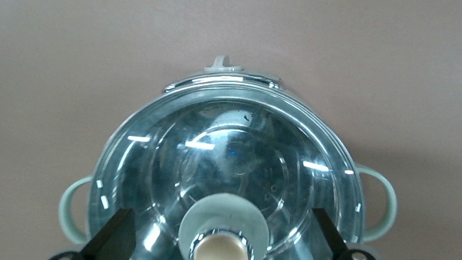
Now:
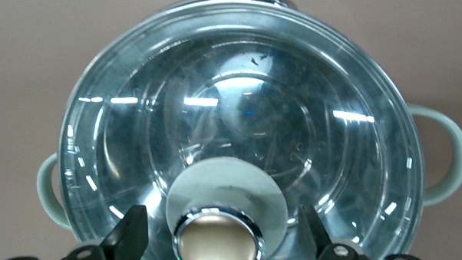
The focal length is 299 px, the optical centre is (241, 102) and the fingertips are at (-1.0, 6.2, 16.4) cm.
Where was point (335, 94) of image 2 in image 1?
[306, 149]
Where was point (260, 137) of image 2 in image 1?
[244, 177]
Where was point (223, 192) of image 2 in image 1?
[226, 219]
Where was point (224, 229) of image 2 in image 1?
[228, 246]
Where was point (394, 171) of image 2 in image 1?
[345, 213]
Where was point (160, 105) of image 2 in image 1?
[165, 145]
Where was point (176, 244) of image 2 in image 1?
[192, 256]
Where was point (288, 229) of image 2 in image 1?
[267, 255]
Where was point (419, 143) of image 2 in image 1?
[362, 194]
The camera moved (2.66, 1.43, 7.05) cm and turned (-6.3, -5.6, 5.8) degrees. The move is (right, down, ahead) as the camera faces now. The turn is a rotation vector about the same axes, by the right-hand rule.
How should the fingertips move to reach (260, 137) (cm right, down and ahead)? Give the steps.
In image 1: (244, 177)
Lens distortion: small
Corrected for the turn = (244, 177) rotated by (6.3, 5.6, -5.8) degrees = (279, 141)
Parallax in x = 279 - 260 = 19 px
Pixels from centre = 279 - 241 = 38 px
Depth = (focal length · move right - pixels from centre · move ahead) / parallax = (299 · 2.66 - 38 · 7.05) / 19 = (795.34 - 267.9) / 19 = 527.44 / 19 = 27.8 cm
Right of the camera = (x - centre x) · depth / focal length = (260 - 241) · 27.8 / 299 = 1.8 cm
Down from the camera = (y - centre y) · depth / focal length = (137 - 102) · 27.8 / 299 = 3.3 cm
From the fingertips = (right, down, depth) - fingertips = (1.8, 3.3, 27.8) - (-1.0, 6.2, 16.4) = (2.8, -2.9, 11.4) cm
Between the fingers? no
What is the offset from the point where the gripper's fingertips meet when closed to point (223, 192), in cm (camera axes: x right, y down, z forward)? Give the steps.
In image 1: (226, 219)
Lens distortion: small
Corrected for the turn = (226, 219) rotated by (6.3, 5.6, -5.8) degrees = (265, 182)
Parallax in x = 265 - 223 = 42 px
Pixels from centre = 265 - 241 = 24 px
Depth = (focal length · move right - pixels from centre · move ahead) / parallax = (299 · 2.66 - 24 · 7.05) / 42 = (795.34 - 169.2) / 42 = 626.14 / 42 = 14.9 cm
Right of the camera = (x - centre x) · depth / focal length = (223 - 241) · 14.9 / 299 = -0.9 cm
Down from the camera = (y - centre y) · depth / focal length = (192 - 102) · 14.9 / 299 = 4.5 cm
From the fingertips = (right, down, depth) - fingertips = (-0.9, 4.5, 14.9) - (-1.0, 6.2, 16.4) = (0.1, -1.7, -1.5) cm
Between the fingers? no
